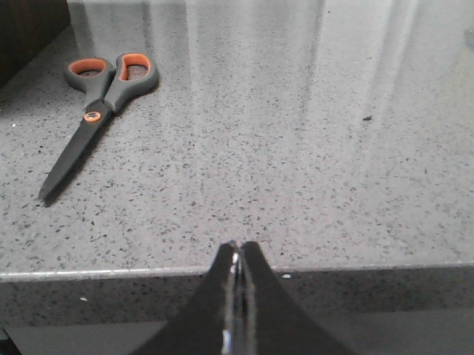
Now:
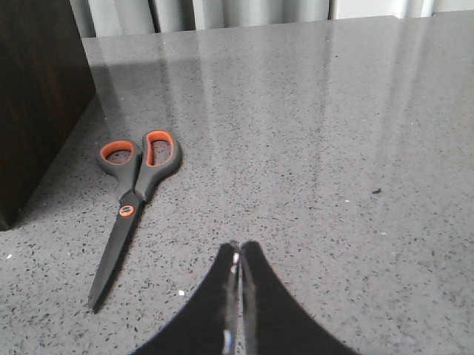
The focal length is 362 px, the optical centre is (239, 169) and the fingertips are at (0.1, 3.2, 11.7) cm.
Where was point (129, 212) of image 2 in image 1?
[95, 117]
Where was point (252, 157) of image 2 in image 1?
[237, 85]
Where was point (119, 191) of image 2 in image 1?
[86, 102]
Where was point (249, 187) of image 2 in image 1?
[231, 109]
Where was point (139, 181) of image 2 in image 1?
[110, 93]
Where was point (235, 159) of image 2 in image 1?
[217, 85]
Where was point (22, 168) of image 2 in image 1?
out of view
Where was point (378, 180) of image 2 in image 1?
[369, 109]
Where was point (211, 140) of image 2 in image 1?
[193, 68]
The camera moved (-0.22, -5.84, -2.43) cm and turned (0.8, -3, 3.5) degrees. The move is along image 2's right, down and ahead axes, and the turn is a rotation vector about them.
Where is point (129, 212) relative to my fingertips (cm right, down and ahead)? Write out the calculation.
Match in image 1: (95, 117)
Lens distortion: small
Corrected for the turn = (95, 117) rotated by (-0.8, 3, -3.5) degrees = (114, 131)
Disparity in y = 131 − 212 = -81 px
Pixels from centre = 131 − 169 = -38 px
Depth = (focal length × move down − pixels from centre × move ahead) ÷ disparity = (362 × (-5.84) − (-38) × (-2.43)) ÷ (-81) = (-2114.08 − 92.34) ÷ (-81) = -2206.42 ÷ (-81) = 27.2 cm
Right of the camera = (x − centre x) × depth ÷ focal length = (129 − 239) × 27.2 ÷ 362 = -8.3 cm
Down from the camera = (y − centre y) × depth ÷ focal length = (212 − 169) × 27.2 ÷ 362 = 3.2 cm
Offset = (right, down, depth) − fingertips = (-8.3, 3.2, 27.2) − (0.1, 3.2, 11.7) = (-8.4, 0.0, 15.5) cm
Between the fingers? no
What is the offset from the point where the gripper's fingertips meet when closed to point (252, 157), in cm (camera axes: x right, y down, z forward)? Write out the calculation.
Match in image 1: (237, 85)
Lens distortion: small
Corrected for the turn = (237, 85) rotated by (-0.8, 3, -3.5) degrees = (251, 90)
Disparity in y = 90 − 157 = -67 px
Pixels from centre = 90 − 169 = -79 px
Depth = (focal length × move down − pixels from centre × move ahead) ÷ disparity = (362 × (-5.84) − (-79) × (-2.43)) ÷ (-67) = (-2114.08 − 191.97) ÷ (-67) = -2306.05 ÷ (-67) = 34.4 cm
Right of the camera = (x − centre x) × depth ÷ focal length = (252 − 239) × 34.4 ÷ 362 = 1.2 cm
Down from the camera = (y − centre y) × depth ÷ focal length = (157 − 169) × 34.4 ÷ 362 = -1.1 cm
Offset = (right, down, depth) − fingertips = (1.2, -1.1, 34.4) − (0.1, 3.2, 11.7) = (1.1, -4.3, 22.7) cm
Between the fingers? no
